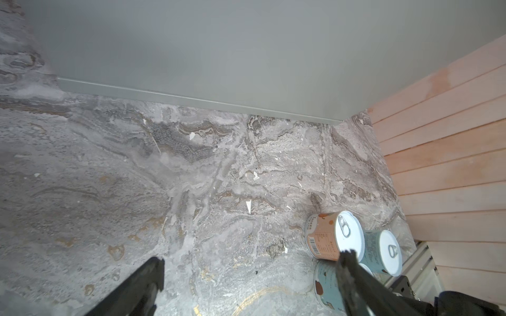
Q: side-to-side offset of the pink can at (x=325, y=237) from fingertips
Round it.
A: 13cm to the right
Q: From the fingertips, how far forward (along the gripper axis) is the pink can at (x=325, y=237)? Round it.
A: 14cm
